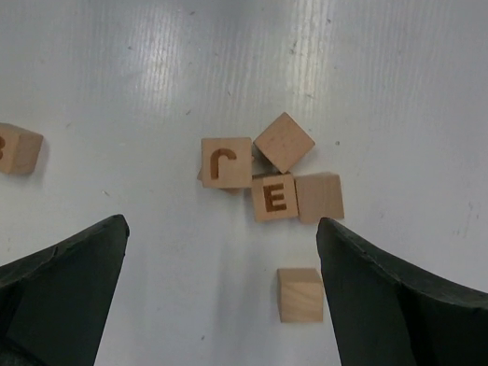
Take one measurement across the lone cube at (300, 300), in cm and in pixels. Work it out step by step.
Actual size ≈ 3.8 cm
Opposite edges: (300, 268), (300, 322)
Size in pixels = 322 - 268 = 54 px
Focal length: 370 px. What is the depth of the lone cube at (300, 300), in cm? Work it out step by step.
Depth = focal length × actual size / size in pixels = 370 × 3.8 / 54 = 26.0 cm
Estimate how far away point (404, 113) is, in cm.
26.5
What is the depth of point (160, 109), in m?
0.273
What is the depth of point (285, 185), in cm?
24.5
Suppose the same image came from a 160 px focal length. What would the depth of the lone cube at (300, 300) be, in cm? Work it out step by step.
Depth = focal length × actual size / size in pixels = 160 × 3.8 / 54 = 11.3 cm
